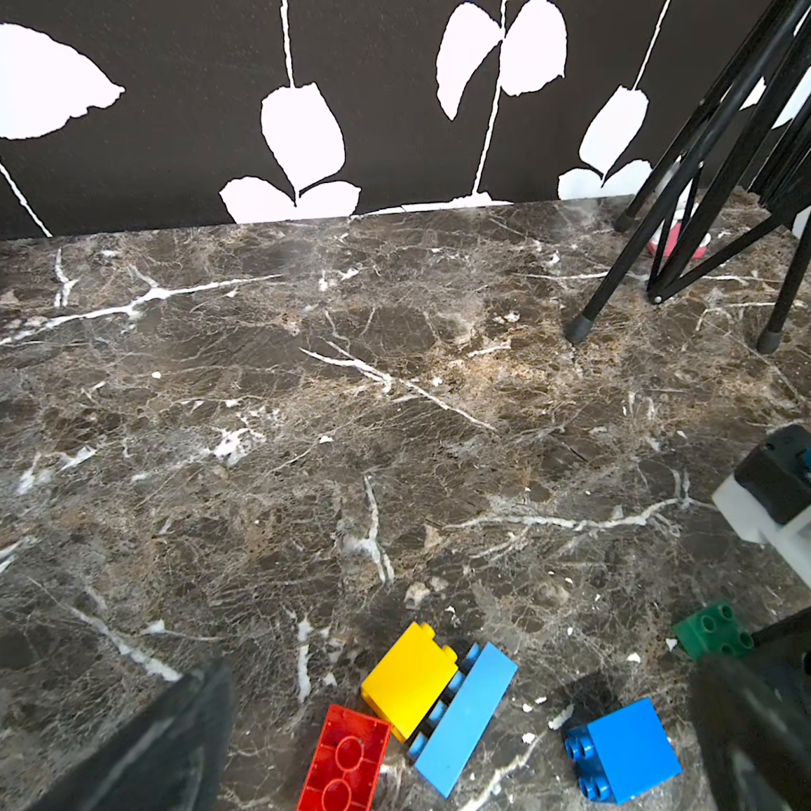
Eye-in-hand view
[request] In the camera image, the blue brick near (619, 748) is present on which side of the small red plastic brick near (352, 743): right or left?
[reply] Right
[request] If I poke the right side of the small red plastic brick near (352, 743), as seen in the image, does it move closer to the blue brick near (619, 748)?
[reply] No
